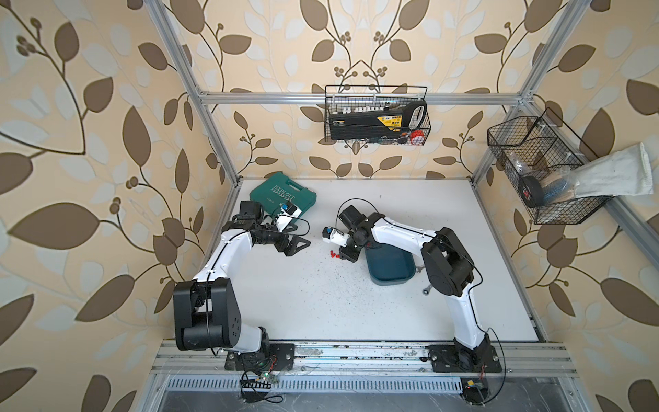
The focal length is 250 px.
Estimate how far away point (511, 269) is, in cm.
98.6
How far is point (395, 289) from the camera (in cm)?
89.2
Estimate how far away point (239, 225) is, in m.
0.63
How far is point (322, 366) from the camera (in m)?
0.74
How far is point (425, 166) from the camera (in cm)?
120.7
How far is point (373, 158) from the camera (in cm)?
117.1
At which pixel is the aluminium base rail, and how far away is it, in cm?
(314, 358), 76.7 cm
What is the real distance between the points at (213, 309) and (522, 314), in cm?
94.3
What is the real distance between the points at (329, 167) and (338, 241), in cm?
46.8
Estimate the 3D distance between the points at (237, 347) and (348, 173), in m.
0.88
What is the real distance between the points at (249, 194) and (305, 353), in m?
0.67
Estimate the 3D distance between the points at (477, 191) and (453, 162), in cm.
20.4
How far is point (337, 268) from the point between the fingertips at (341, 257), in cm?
4.3
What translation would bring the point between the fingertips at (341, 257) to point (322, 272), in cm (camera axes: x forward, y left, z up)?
-1.1, 7.1, -5.2
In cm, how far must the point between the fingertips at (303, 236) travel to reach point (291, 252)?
10.2
